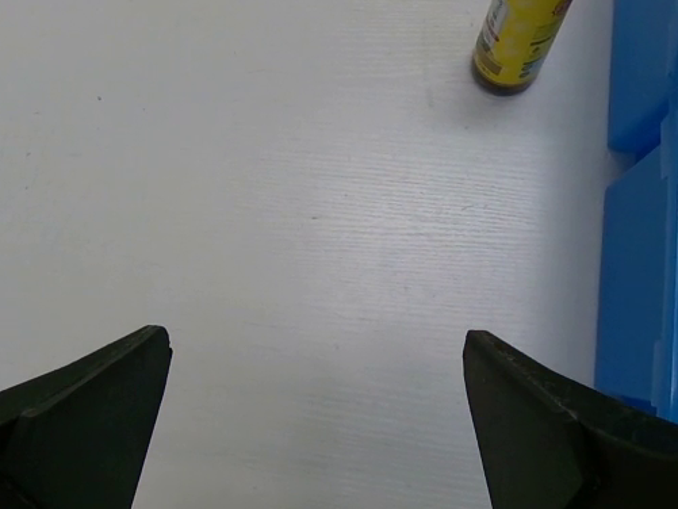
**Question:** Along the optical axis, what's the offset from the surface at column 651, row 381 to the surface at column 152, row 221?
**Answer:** 0.126 m

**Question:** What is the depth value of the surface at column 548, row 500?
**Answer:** 0.089 m

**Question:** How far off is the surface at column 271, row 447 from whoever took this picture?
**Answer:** 0.329 m

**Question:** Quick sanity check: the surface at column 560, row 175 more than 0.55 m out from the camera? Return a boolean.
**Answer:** False

